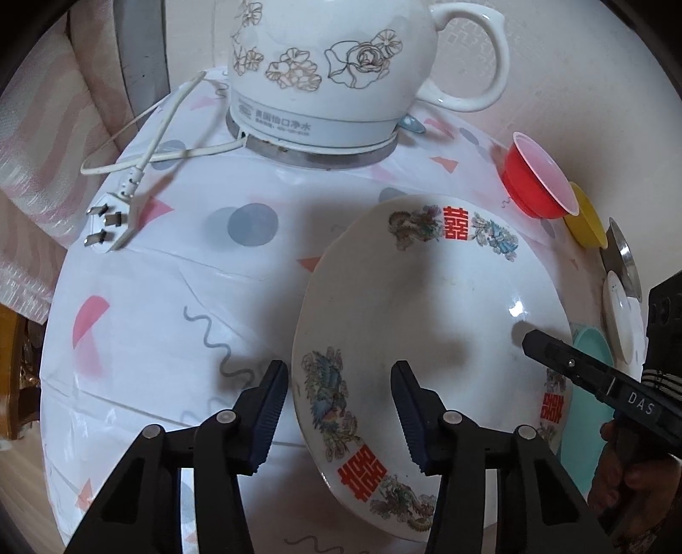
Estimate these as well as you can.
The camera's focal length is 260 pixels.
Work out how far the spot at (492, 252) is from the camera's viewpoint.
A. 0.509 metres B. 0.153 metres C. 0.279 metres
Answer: B
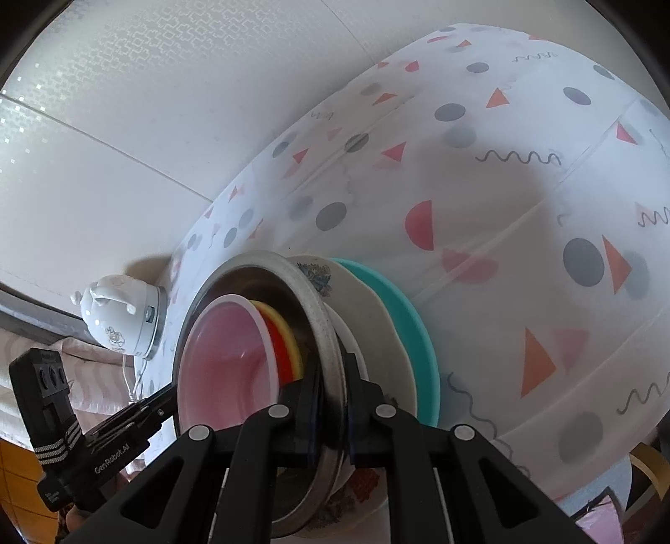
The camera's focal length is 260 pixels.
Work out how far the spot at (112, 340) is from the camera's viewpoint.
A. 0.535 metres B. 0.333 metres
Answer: B
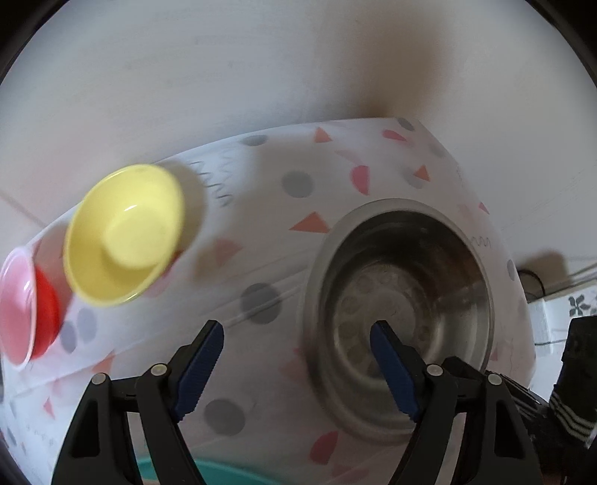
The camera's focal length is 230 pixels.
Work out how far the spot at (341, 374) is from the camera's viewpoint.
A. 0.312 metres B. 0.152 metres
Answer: B
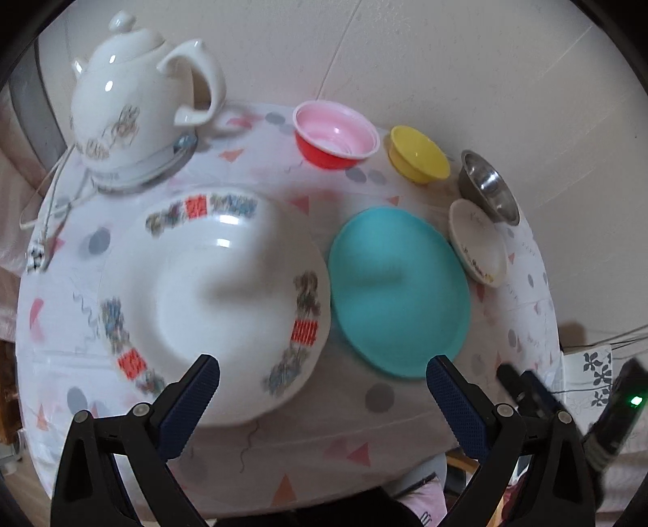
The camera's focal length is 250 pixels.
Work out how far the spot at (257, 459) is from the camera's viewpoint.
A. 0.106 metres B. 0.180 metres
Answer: B
